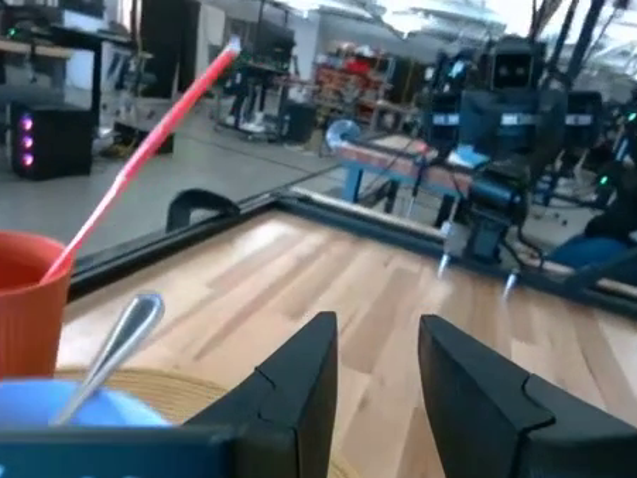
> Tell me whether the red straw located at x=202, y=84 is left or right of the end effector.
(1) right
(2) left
(2)
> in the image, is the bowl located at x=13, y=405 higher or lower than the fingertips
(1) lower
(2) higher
(1)
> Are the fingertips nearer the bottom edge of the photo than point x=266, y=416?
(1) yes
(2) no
(2)
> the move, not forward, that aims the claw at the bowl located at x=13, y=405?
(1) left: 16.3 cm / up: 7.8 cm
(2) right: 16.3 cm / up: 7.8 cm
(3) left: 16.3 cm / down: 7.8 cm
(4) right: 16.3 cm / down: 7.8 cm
(3)
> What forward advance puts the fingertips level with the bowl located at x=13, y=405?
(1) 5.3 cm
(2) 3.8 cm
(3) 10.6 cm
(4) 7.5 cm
(4)
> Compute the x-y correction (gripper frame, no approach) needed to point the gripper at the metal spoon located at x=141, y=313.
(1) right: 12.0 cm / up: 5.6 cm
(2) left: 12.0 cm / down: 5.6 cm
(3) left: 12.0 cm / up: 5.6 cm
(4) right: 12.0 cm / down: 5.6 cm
(2)
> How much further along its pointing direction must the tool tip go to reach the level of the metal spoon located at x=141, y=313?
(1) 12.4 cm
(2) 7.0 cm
(1)
